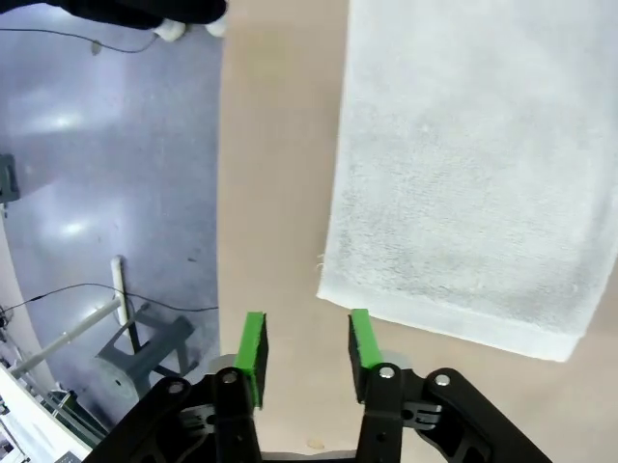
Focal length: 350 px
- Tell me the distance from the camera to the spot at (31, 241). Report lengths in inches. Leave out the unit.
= 78.4
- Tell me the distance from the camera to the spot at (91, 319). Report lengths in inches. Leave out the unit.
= 59.7
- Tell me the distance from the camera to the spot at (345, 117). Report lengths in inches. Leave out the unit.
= 7.8
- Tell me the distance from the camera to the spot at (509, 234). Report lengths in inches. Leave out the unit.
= 7.4
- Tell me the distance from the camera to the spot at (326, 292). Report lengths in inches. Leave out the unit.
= 9.5
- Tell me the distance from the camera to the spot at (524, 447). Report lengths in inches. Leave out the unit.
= 2.6
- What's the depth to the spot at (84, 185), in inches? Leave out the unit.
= 61.5
